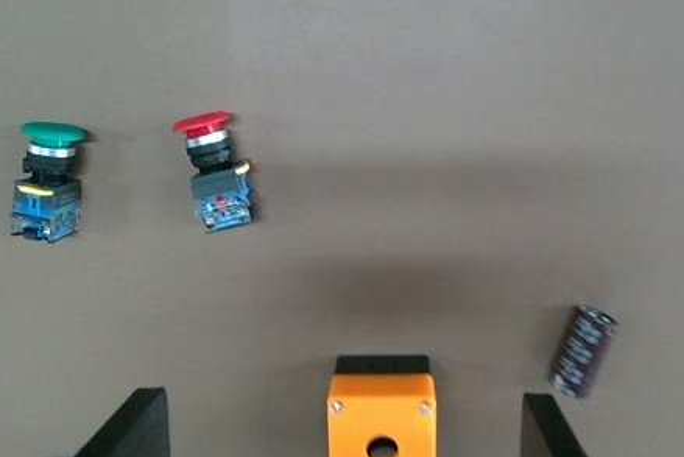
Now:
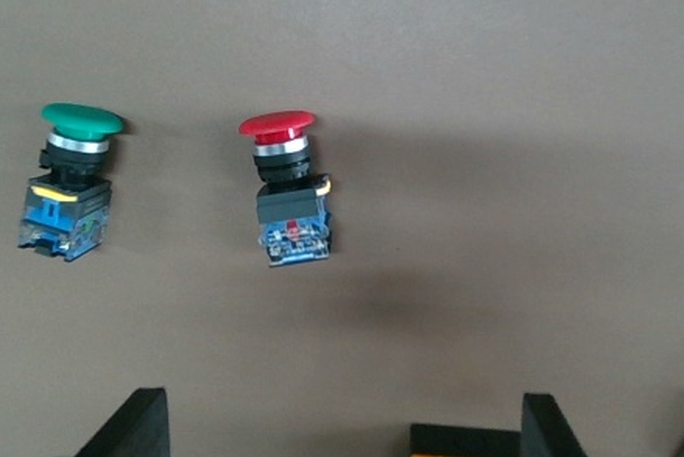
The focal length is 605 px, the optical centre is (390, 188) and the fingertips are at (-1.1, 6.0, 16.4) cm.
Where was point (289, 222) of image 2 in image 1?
[217, 196]
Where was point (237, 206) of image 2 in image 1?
[179, 189]
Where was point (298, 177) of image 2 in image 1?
[221, 161]
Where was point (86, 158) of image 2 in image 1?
[58, 161]
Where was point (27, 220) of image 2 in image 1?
[16, 213]
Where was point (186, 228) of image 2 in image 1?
[140, 211]
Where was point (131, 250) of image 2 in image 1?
[100, 233]
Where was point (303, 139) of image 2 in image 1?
[222, 132]
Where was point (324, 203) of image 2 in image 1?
[246, 181]
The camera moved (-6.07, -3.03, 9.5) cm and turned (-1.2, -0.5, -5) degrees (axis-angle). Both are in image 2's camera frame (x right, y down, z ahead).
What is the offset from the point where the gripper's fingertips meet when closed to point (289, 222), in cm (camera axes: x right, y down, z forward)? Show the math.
Match in image 1: (217, 196)
Lens distortion: small
Corrected for the turn = (217, 196) rotated by (1.2, 0.5, 5) degrees = (223, 168)
Parallax in x = 223 - 289 = -66 px
Pixels from centre = 223 - 390 = -167 px
Depth = (focal length * move right - pixels from centre * move ahead) / parallax = (605 * (-6.07) - (-167) * 9.5) / (-66) = (-3672.35 - (-1586.5)) / (-66) = -2085.85 / (-66) = 31.6 cm
Right of the camera = (x - centre x) * depth / focal length = (289 - 390) * 31.6 / 605 = -5.3 cm
Down from the camera = (y - centre y) * depth / focal length = (222 - 188) * 31.6 / 605 = 1.8 cm
Offset = (right, down, depth) - fingertips = (-5.3, 1.8, 31.6) - (-1.1, 6.0, 16.4) = (-4.2, -4.2, 15.2) cm
Would the fingertips close on that exact spot? no
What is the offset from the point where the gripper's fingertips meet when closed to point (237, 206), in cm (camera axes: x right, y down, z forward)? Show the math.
Match in image 1: (179, 189)
Lens distortion: small
Corrected for the turn = (179, 189) rotated by (1.2, 0.5, 5) degrees = (186, 158)
Parallax in x = 186 - 237 = -51 px
Pixels from centre = 186 - 390 = -204 px
Depth = (focal length * move right - pixels from centre * move ahead) / parallax = (605 * (-6.07) - (-204) * 9.5) / (-51) = (-3672.35 - (-1938)) / (-51) = -1734.35 / (-51) = 34.0 cm
Right of the camera = (x - centre x) * depth / focal length = (237 - 390) * 34.0 / 605 = -8.6 cm
Down from the camera = (y - centre y) * depth / focal length = (206 - 188) * 34.0 / 605 = 1.0 cm
Offset = (right, down, depth) - fingertips = (-8.6, 1.0, 34.0) - (-1.1, 6.0, 16.4) = (-7.5, -5.0, 17.6) cm
Would the fingertips close on that exact spot? no
